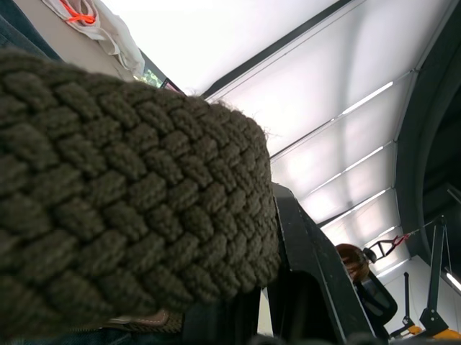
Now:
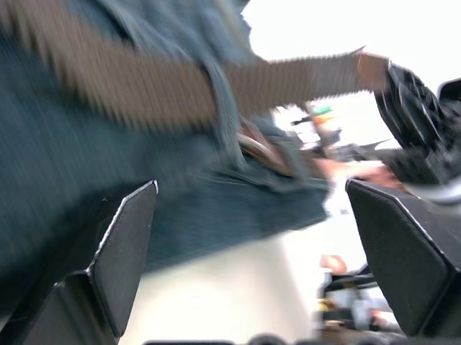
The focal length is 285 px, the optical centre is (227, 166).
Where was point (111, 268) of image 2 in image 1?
on the gripper
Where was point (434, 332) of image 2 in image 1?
on the gripper
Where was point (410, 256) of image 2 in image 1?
on the gripper
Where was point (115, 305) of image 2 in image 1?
on the gripper
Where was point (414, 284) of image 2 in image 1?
on the gripper
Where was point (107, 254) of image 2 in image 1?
on the gripper
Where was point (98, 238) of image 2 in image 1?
on the gripper
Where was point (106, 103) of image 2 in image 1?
out of view
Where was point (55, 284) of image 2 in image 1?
on the gripper
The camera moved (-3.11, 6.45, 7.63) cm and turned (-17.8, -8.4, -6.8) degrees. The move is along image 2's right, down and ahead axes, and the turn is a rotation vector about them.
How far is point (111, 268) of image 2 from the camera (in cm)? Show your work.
Same point in image 1: it moves with the camera, so can't triangulate
Depth ≈ 6.4 cm
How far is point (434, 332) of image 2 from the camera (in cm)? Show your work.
Same point in image 1: it moves with the camera, so can't triangulate
Depth ≈ 6.2 cm
